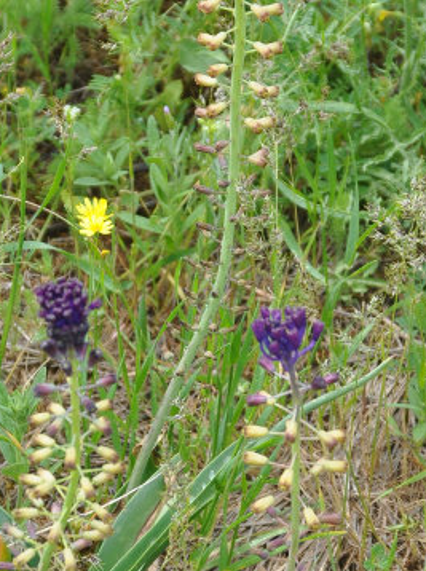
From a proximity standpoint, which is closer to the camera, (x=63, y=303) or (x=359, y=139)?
(x=63, y=303)

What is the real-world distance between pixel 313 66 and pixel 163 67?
1.65ft

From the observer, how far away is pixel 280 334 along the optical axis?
1.87 m

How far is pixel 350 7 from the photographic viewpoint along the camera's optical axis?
360cm

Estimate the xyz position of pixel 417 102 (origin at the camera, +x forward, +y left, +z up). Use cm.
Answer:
(361, -56, 50)

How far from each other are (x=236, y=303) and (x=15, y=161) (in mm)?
780

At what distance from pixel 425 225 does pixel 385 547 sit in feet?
2.25

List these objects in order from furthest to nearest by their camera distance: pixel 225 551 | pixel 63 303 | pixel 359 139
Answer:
pixel 359 139, pixel 225 551, pixel 63 303

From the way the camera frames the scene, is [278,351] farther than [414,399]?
No

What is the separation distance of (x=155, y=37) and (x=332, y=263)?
91 centimetres

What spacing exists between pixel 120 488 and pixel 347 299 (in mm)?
880

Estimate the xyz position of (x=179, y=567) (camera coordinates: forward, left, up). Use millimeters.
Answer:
(2303, 60, -502)

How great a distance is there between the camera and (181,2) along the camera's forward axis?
13.2ft

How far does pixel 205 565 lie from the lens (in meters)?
2.65

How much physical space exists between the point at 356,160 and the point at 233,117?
128 centimetres

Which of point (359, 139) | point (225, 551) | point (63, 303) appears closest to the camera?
point (63, 303)

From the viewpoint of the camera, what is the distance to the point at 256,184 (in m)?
3.46

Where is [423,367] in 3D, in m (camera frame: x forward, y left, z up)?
(2.86, -0.46, -0.18)

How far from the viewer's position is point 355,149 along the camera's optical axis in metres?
3.41

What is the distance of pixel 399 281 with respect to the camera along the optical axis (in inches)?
107

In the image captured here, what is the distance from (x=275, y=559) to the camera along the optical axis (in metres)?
2.81

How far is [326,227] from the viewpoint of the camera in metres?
3.38

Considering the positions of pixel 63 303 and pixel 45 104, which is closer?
pixel 63 303
